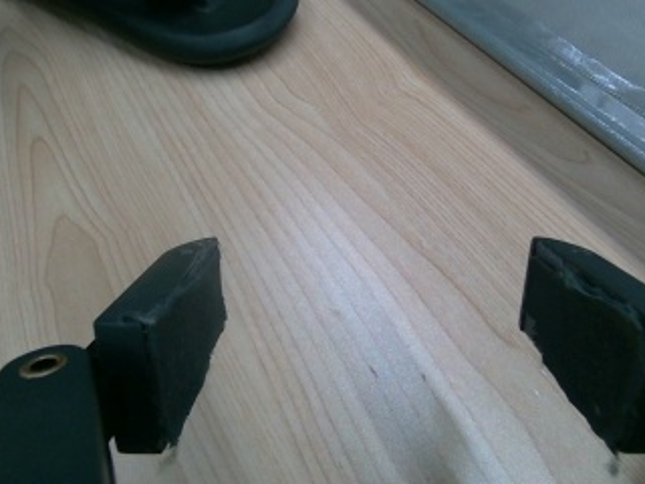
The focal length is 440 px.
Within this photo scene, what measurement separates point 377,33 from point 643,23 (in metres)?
0.159

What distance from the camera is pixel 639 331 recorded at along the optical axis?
0.064 meters

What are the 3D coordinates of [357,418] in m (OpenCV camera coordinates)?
(0.012, 0.058, 0.144)

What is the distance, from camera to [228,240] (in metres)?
0.186

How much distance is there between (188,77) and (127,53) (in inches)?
1.90

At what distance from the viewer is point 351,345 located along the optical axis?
15.8 centimetres

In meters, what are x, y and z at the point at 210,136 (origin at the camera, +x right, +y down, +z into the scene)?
(-0.056, -0.053, 0.222)

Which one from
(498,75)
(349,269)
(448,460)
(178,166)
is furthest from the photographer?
(498,75)

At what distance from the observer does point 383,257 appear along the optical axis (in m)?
0.178

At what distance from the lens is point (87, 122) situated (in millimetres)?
232

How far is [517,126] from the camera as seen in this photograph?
21.6cm

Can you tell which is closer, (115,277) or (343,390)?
(343,390)

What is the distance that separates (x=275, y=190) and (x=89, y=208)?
83 millimetres

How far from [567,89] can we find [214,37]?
0.620 ft

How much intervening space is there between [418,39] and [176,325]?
9.66 inches

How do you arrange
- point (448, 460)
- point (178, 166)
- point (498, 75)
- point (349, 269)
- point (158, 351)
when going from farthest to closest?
point (498, 75) > point (178, 166) > point (349, 269) > point (448, 460) > point (158, 351)

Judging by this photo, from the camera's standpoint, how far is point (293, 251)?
18.1 cm

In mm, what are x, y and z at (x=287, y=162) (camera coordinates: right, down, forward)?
(-17, -38, 209)

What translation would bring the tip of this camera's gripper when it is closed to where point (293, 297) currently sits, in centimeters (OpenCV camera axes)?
(-2.4, 1.5, 5.8)

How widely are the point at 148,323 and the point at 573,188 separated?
0.191m

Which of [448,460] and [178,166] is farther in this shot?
[178,166]

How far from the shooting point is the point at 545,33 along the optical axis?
0.252m

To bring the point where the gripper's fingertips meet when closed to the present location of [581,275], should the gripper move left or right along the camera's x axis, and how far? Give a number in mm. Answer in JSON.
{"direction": "right", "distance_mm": 35}

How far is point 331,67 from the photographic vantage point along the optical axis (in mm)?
249

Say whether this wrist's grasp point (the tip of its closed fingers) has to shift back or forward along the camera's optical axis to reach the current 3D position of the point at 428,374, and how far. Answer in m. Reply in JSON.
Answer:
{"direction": "forward", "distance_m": 0.039}

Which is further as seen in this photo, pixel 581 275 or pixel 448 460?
pixel 448 460

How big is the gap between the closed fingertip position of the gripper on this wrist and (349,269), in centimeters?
6.3
